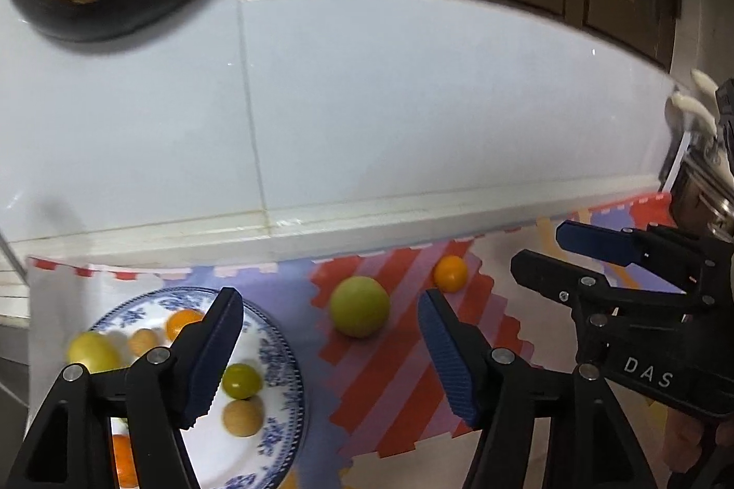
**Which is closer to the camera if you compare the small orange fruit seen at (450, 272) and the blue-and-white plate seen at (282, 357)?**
the blue-and-white plate

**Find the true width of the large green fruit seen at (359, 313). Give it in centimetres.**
5.0 centimetres

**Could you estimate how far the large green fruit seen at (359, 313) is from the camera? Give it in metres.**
0.230 metres

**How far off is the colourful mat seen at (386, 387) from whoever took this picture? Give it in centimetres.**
21.1 centimetres

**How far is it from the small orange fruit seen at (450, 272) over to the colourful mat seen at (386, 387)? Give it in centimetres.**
11.6 centimetres

